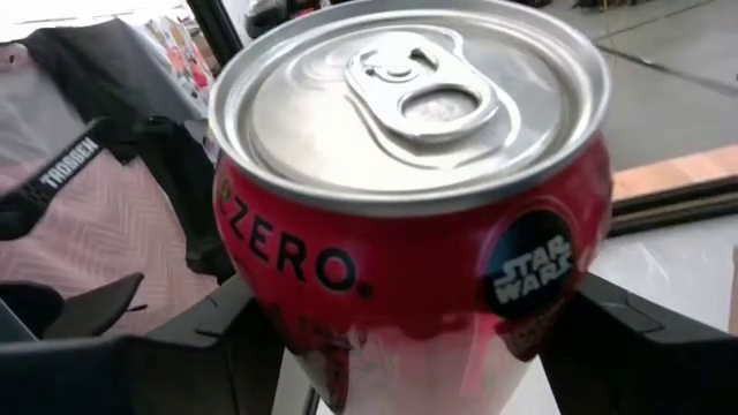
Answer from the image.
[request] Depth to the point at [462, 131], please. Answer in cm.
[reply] 6.1 cm
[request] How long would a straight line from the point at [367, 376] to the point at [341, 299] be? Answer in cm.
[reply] 2.1 cm
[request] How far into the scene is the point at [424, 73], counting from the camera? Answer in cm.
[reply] 7.2 cm
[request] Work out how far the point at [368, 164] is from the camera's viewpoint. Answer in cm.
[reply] 6.1 cm
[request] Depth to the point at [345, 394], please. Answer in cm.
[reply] 8.0 cm
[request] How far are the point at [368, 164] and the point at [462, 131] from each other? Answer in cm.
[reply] 1.6 cm
